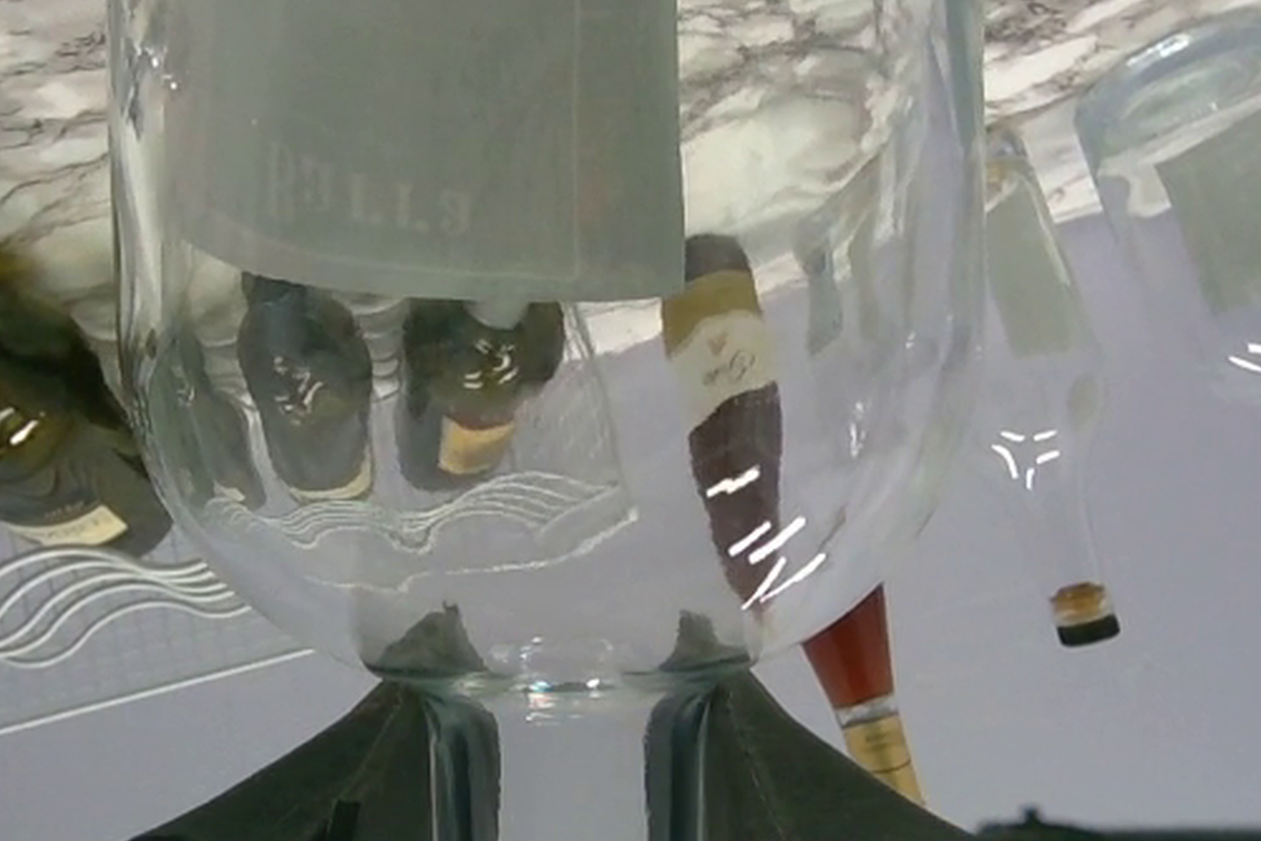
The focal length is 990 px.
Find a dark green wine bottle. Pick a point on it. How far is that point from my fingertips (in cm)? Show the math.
Where the fingertips would meet: pixel (583, 638), depth ≈ 14.9 cm
Dark green wine bottle: pixel (303, 351), depth ≈ 9.0 cm
Forward = object depth - fingertip depth = 9.0 - 14.9 = -5.9 cm
Right of the fingertips ≈ -2.3 cm
Down from the fingertips ≈ -3.4 cm
Total distance = √(forward² + right² + down²) = √((-5.9)² + (-2.3)² + (-3.4)²) = 7.2 cm
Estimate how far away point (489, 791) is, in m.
0.108
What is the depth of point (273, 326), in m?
0.090
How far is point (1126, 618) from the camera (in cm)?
67.3
